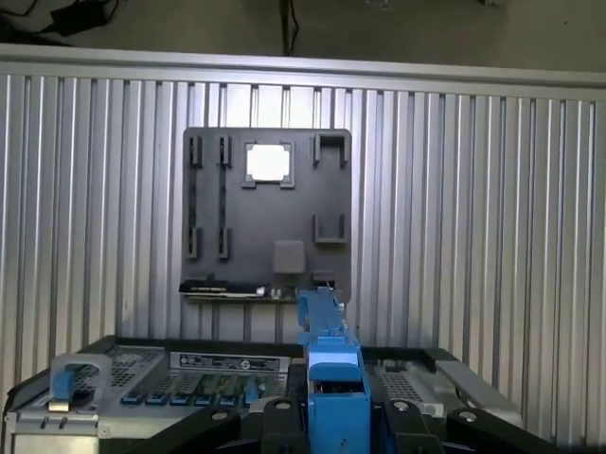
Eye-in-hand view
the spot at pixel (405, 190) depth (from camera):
46.9 cm
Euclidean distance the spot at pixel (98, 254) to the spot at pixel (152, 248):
6.6 cm
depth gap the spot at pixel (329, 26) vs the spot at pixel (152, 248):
88.0 cm
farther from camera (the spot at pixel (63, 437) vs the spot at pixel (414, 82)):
the spot at pixel (414, 82)
